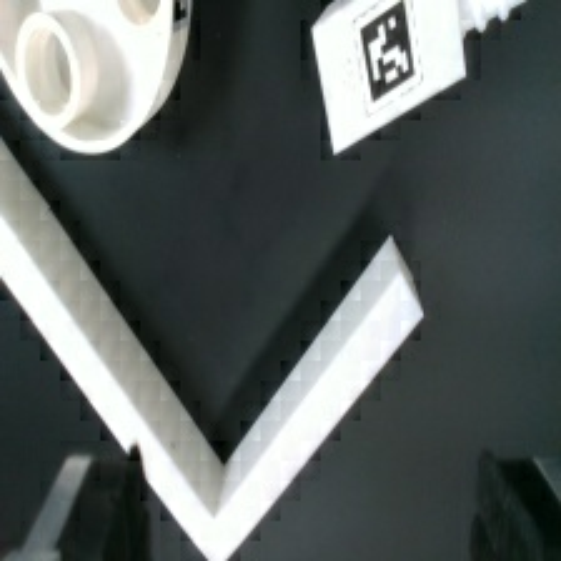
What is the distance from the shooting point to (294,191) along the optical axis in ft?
0.779

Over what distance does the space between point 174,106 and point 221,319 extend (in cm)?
8.2

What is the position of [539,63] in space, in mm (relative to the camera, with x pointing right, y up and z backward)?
(137, 64, -212)

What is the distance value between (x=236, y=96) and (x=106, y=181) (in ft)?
0.290

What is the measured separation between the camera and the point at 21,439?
0.300m

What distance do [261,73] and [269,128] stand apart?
0.018m

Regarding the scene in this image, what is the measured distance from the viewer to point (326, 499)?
0.956ft

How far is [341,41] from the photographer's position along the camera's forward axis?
0.184 metres

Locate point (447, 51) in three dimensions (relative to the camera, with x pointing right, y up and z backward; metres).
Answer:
(0.074, 0.058, -0.182)

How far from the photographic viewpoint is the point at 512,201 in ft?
0.756

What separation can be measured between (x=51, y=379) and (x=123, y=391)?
0.079 m

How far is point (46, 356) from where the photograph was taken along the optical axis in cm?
28.0

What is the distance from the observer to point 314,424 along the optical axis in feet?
0.788

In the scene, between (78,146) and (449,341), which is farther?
(449,341)

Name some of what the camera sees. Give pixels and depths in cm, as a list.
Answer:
- tagged leg [396, 63]: 18.4 cm
- seat [96, 56]: 21.4 cm

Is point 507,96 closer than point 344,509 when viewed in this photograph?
Yes

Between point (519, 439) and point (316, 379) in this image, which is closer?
point (316, 379)

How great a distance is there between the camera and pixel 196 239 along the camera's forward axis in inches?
9.84
